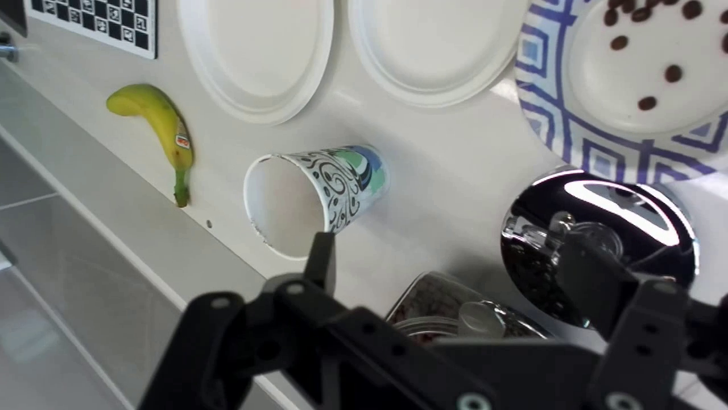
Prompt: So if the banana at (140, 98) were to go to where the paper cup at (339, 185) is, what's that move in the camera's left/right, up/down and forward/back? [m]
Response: right by 0.273 metres; down by 0.124 metres; back by 0.220 metres

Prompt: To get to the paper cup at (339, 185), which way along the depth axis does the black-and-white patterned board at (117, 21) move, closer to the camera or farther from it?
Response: closer

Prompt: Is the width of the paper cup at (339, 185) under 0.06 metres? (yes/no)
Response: no

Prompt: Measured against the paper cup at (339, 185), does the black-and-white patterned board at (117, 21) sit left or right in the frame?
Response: left

